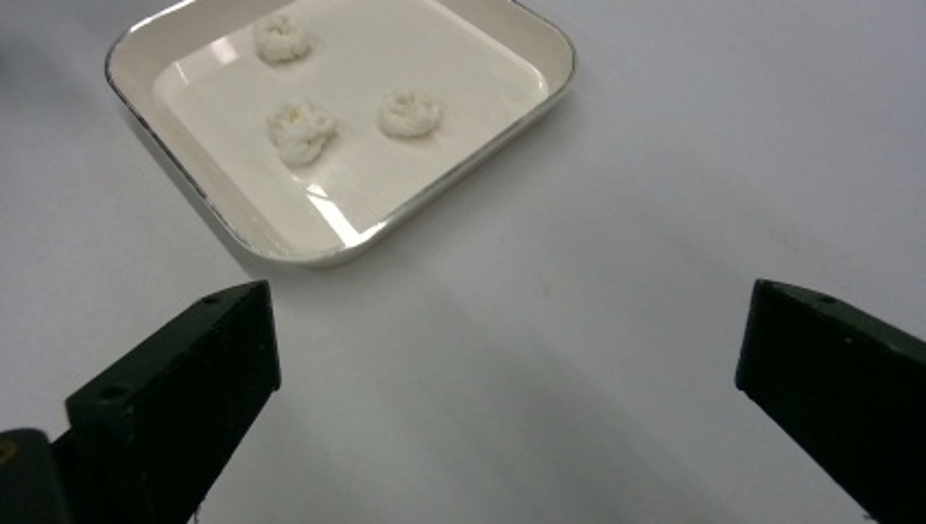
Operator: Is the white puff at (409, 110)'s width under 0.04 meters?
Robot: Yes.
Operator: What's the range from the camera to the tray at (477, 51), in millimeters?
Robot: 213 millimeters or so.
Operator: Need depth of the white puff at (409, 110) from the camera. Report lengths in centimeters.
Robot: Somewhere near 18.3 centimeters.
